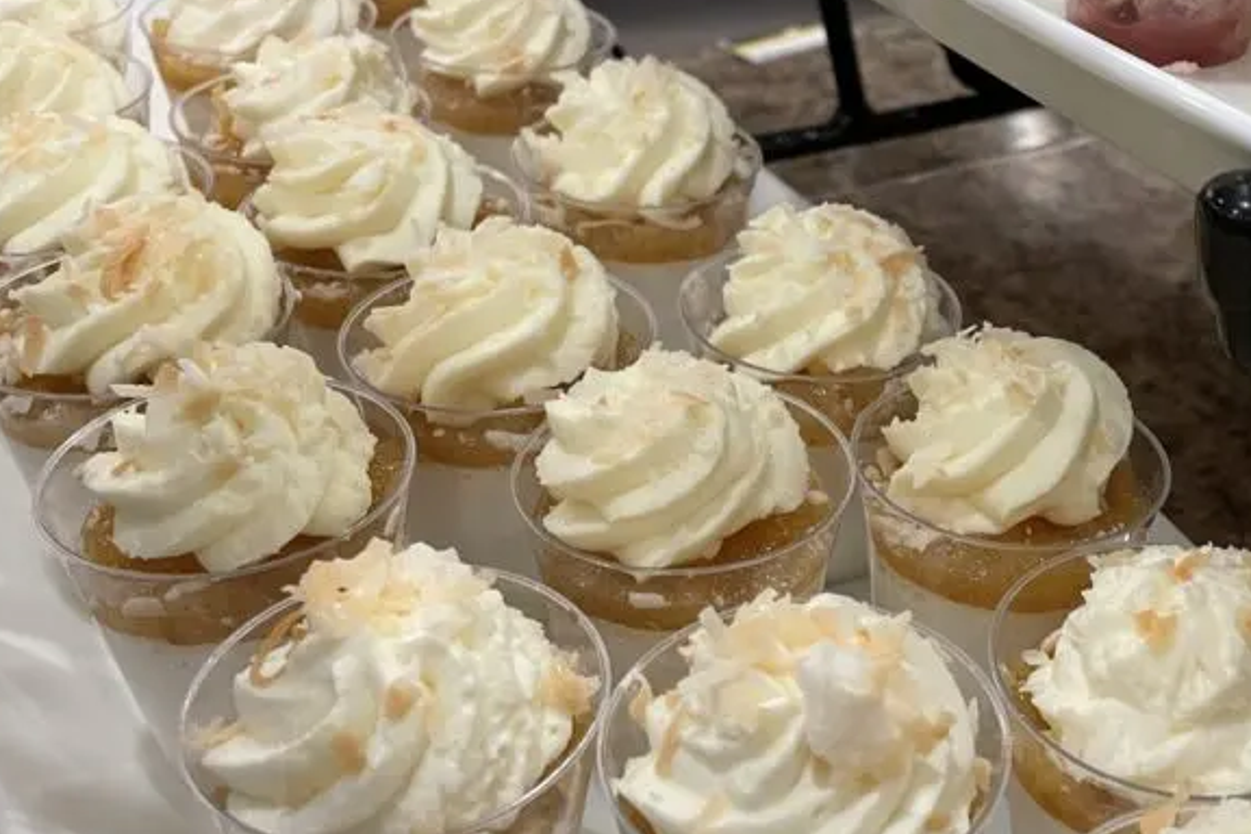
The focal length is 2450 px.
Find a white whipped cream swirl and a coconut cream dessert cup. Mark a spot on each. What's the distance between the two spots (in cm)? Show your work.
White whipped cream swirl: pixel (398, 706), depth ≈ 29.5 cm
Coconut cream dessert cup: pixel (405, 795), depth ≈ 29.6 cm
Gap across the image ≈ 1.1 cm
Depth gap = 29.6 - 29.5 = 0.1 cm
Straight-line distance = sqrt(gap across the image^2 + depth gap^2) = sqrt(1.1^2 + 0.1^2) = 1.1 cm
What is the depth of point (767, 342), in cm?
39.6
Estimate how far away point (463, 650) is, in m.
0.307
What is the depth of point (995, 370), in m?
0.367
